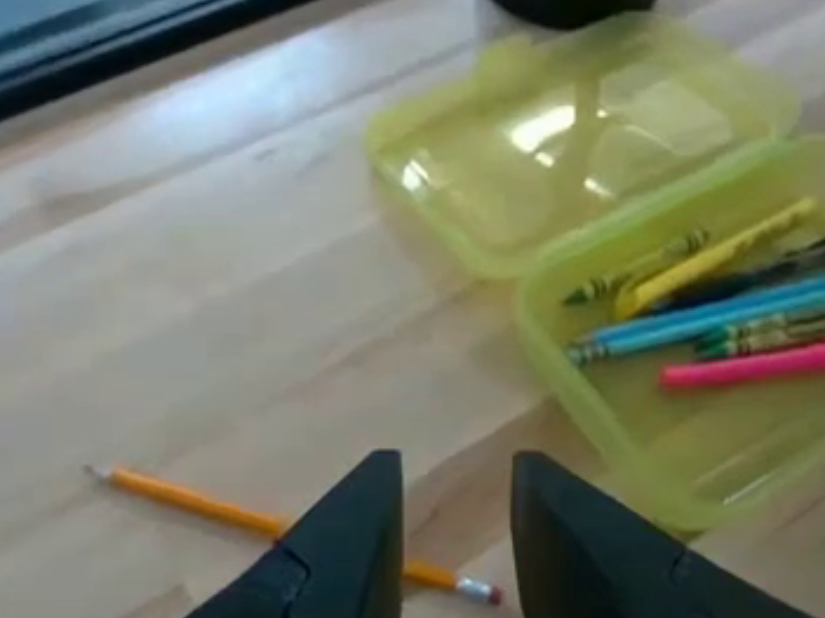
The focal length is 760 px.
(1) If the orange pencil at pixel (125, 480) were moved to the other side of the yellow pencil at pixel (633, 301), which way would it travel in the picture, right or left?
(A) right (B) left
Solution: A
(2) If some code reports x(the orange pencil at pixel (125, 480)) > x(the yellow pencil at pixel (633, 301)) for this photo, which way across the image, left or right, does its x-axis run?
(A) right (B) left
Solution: B
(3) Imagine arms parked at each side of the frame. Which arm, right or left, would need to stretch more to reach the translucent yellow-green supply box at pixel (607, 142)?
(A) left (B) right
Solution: A
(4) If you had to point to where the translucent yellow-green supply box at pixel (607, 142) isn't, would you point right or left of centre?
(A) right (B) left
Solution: B
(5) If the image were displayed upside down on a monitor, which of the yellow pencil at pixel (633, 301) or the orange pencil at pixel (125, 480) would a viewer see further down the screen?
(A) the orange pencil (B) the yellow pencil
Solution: B
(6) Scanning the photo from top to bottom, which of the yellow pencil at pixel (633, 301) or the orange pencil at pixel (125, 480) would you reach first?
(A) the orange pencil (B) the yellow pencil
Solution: B
